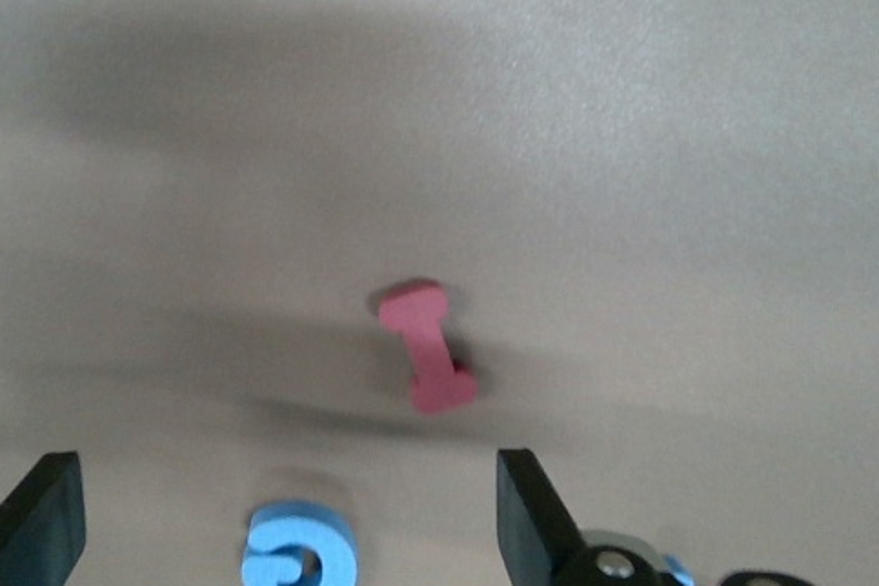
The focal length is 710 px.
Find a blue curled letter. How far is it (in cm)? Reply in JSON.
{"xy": [286, 530], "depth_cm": 18.2}
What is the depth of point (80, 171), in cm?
17.2
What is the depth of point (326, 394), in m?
0.180
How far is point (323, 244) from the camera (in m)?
0.172
